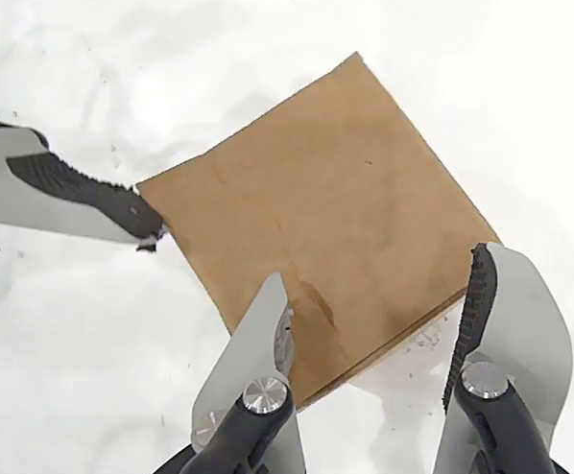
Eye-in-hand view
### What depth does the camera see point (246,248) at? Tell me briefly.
Roughly 0.134 meters from the viewpoint.

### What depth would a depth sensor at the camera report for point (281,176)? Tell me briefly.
0.137 meters from the camera.

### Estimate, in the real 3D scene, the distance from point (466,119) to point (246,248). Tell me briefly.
Looks like 0.136 meters.

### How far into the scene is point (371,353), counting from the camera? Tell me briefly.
Close to 0.123 meters.

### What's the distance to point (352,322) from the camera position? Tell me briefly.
Roughly 0.123 meters from the viewpoint.

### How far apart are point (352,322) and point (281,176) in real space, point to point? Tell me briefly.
Straight line: 0.046 meters.

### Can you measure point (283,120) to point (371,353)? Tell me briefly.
I get 0.072 meters.

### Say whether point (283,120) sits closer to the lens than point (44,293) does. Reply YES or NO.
YES

